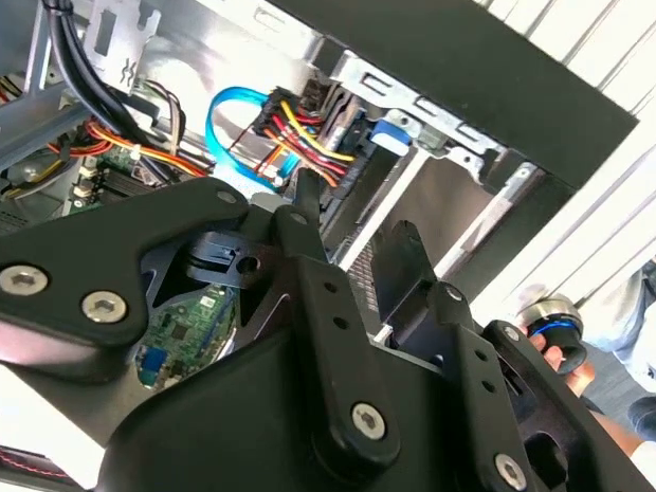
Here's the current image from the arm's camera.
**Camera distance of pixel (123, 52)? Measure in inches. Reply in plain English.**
From the lens, pixel (123, 52) is about 10.1 inches away.

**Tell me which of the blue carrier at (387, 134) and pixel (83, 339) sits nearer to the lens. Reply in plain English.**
Between pixel (83, 339) and the blue carrier at (387, 134), the nearer to the camera turns out to be pixel (83, 339).

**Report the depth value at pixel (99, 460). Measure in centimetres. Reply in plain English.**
From where the picture was taken, pixel (99, 460) is about 6.0 centimetres away.

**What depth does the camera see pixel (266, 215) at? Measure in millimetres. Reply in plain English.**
In this image, the depth of pixel (266, 215) is roughly 122 millimetres.

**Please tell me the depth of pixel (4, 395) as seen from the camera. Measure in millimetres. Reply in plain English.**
The z-distance from the camera to pixel (4, 395) is 64 millimetres.

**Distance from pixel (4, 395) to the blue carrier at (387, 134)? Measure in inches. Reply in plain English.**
The direct distance between the blue carrier at (387, 134) and pixel (4, 395) works out to 6.3 inches.

